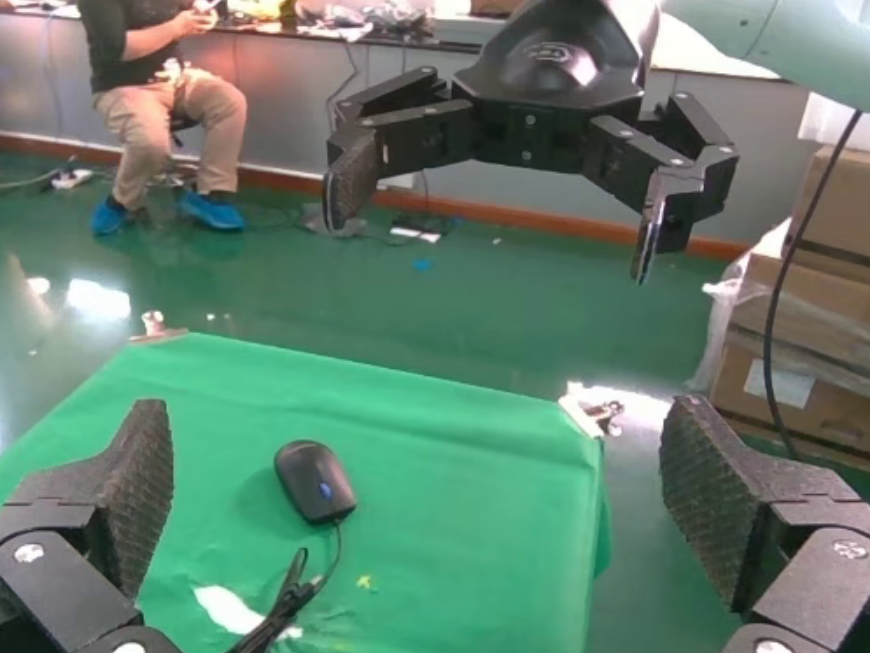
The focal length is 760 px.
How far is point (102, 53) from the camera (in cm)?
288.8
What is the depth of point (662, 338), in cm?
256.4
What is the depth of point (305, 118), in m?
3.413
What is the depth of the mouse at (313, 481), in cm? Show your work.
Actual size ≈ 5.7 cm
Edge pixels: (288, 495), (341, 468)
Apparent size = √((341 − 288)² + (495 − 468)²) = 59 px
Depth = focal length × actual size ÷ apparent size = 760 × 5.7 ÷ 59 = 73.4 cm
